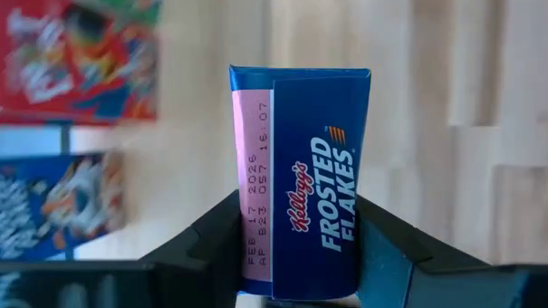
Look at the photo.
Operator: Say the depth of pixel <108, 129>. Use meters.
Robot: About 0.264 metres.
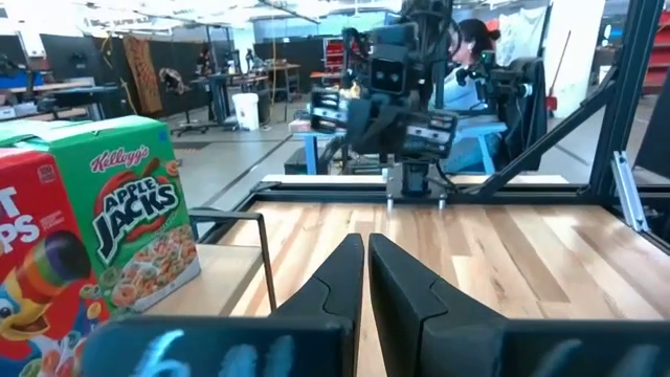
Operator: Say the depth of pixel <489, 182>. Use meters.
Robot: About 0.707 metres.
